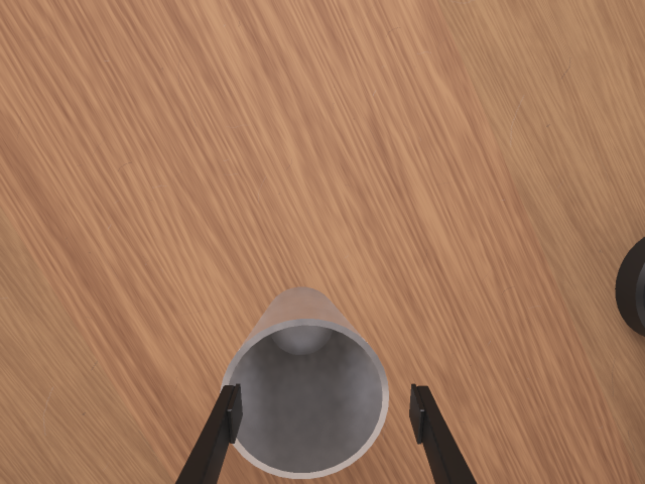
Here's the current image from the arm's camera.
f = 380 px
From the viewpoint of this photo, the cup at (306, 388) is 9 inches away.
Looking through the camera, point (16, 381) is about 10 inches away.
Of point (586, 453) and point (313, 390), the camera is farther from point (586, 453).
The actual distance between the cup at (306, 388) and point (529, 195) is close to 8 inches.
